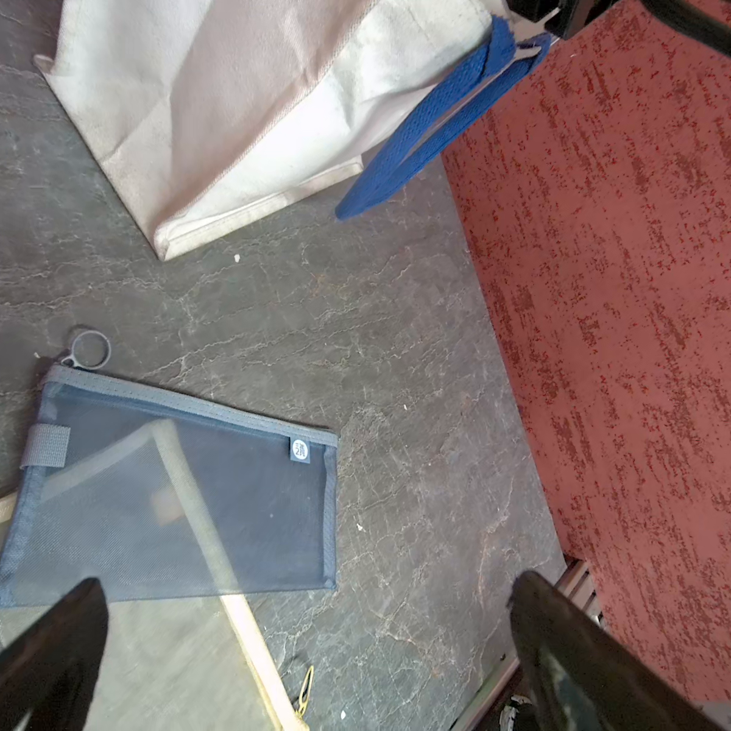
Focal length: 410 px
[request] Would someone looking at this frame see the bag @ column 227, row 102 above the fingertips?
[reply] yes
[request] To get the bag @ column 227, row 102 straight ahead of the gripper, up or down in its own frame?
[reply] up
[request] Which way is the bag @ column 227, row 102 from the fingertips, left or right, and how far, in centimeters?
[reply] left 4.8 centimeters
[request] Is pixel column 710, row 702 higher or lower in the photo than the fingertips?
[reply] lower
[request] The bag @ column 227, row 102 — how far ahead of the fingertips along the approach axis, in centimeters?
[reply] 21.1 centimeters
